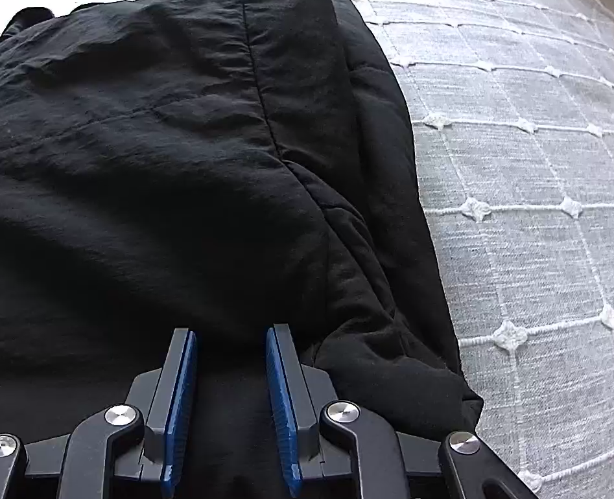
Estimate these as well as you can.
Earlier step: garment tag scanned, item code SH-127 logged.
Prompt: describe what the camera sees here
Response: An open gripper with blue-padded jaws is over a black, wrinkled fabric item lying on a light grey cover with a white grid pattern.

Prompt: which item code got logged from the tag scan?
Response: SH-127

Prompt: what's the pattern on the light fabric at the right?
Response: It has a grid of raised white lines with small tufted diamond shapes where they cross.

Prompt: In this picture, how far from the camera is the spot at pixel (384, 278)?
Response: That's 12.5 centimeters.

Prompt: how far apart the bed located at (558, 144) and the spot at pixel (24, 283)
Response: roughly 31.8 centimeters

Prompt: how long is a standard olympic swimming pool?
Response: An Olympic swimming pool is 50 metres long.

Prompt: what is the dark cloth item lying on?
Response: a light grey patterned cover

